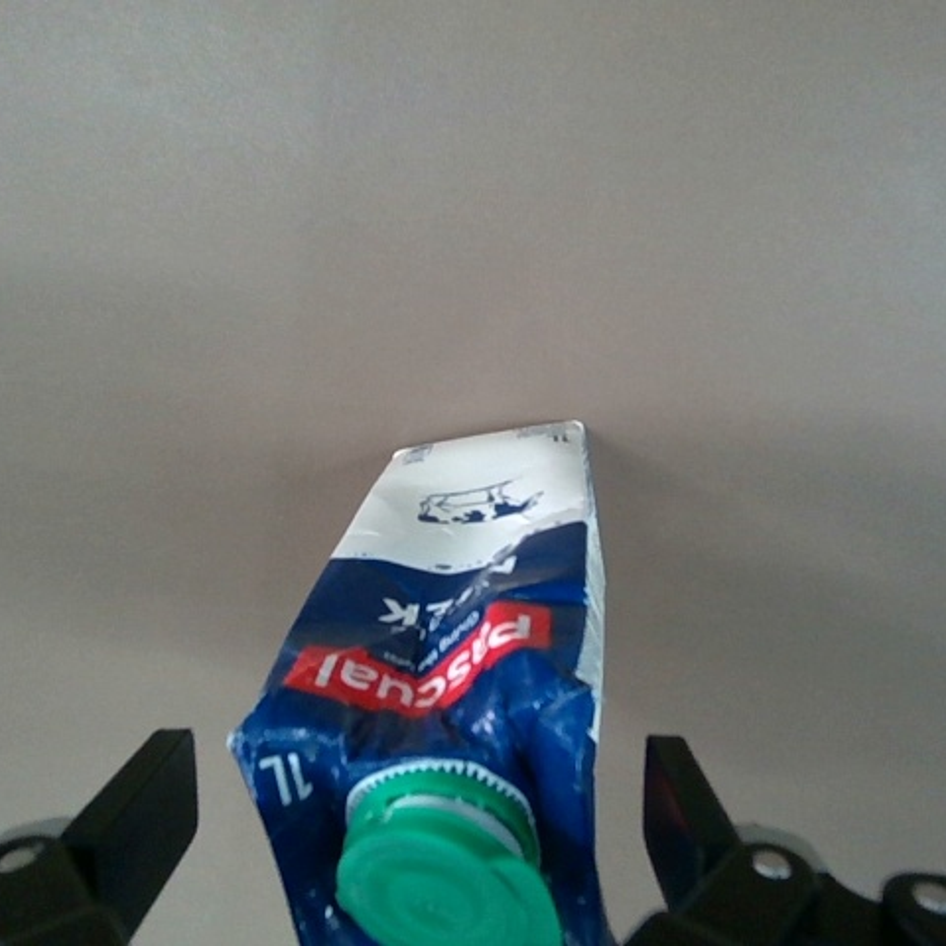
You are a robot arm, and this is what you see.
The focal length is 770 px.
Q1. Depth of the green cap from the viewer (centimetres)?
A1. 10.9

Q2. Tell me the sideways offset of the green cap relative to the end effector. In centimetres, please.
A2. 0.5 to the right

